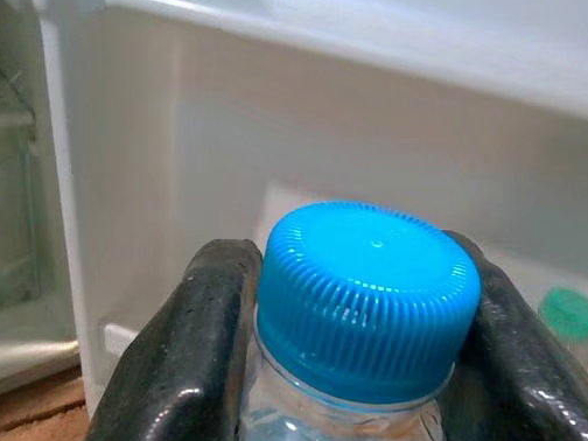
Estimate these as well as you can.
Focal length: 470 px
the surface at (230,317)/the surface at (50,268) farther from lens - The surface at (50,268).
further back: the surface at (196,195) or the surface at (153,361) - The surface at (196,195).
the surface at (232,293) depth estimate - 7.0 cm.
